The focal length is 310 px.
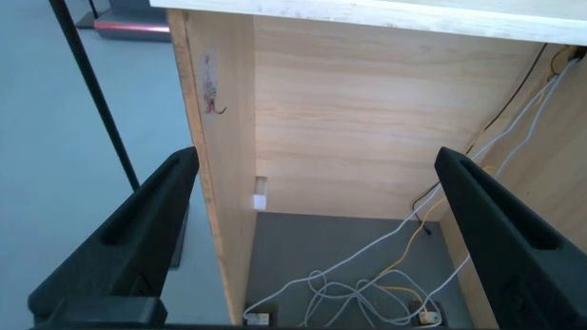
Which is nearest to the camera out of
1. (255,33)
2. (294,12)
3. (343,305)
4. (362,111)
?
(294,12)

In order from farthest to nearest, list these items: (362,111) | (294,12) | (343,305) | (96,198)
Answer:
(96,198)
(343,305)
(362,111)
(294,12)

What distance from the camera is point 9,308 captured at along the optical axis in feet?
3.28

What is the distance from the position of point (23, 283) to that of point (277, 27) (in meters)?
1.12

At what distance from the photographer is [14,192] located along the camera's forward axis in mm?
1256

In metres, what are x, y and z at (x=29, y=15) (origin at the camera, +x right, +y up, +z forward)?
(-1.605, 0.911, 2.023)

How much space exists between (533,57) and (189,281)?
1159mm

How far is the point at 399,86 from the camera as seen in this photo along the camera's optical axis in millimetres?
845

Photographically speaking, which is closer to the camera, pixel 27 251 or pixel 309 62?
pixel 309 62

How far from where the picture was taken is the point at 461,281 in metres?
1.09

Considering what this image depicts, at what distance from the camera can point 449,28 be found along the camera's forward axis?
240 mm

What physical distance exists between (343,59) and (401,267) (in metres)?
0.74

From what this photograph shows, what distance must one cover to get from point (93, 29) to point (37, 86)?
1.924ft

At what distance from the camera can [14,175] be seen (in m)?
1.31

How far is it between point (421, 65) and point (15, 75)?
195.2 cm

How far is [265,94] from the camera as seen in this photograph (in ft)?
2.81

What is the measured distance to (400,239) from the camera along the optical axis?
118.3 cm

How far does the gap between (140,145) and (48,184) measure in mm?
372

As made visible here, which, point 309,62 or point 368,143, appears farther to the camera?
point 368,143

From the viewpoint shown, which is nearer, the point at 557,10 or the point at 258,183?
the point at 557,10

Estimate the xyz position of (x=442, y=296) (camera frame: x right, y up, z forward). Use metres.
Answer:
(0.497, -0.438, 1.068)

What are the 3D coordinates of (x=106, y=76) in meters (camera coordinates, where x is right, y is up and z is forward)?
(-1.028, 0.485, 1.796)

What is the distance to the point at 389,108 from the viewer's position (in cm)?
89.4
